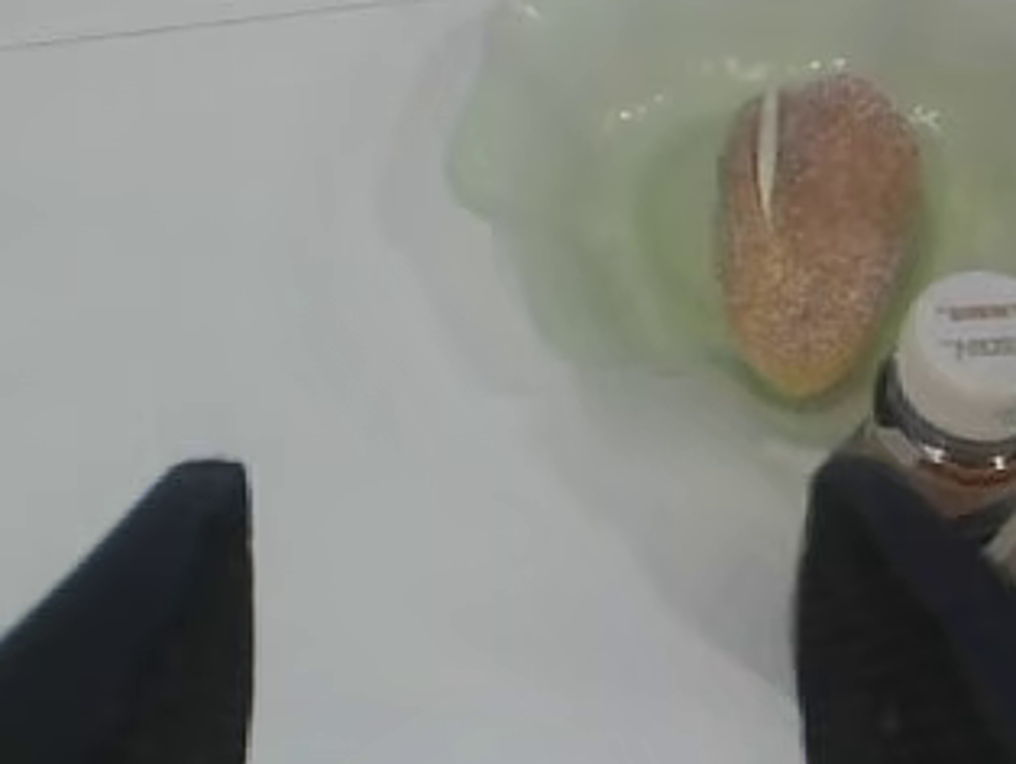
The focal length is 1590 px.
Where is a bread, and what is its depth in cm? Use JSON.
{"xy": [810, 270], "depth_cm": 46.3}
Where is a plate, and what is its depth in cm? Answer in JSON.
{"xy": [626, 56], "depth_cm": 56.2}
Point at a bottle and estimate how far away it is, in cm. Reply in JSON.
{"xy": [969, 380], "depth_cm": 31.2}
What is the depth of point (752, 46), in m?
0.57
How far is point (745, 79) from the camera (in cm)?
57.3
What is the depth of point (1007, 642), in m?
0.09
